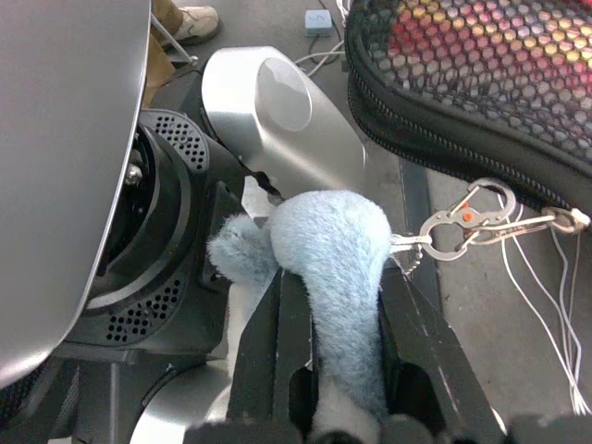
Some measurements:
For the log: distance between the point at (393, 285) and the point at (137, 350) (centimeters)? 15.1 cm
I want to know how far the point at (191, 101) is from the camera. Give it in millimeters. 263 mm
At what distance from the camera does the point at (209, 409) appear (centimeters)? 20.8 cm
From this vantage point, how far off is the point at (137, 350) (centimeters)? 18.1 cm
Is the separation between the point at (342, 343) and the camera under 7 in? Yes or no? yes
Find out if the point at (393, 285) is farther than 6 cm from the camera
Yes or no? yes
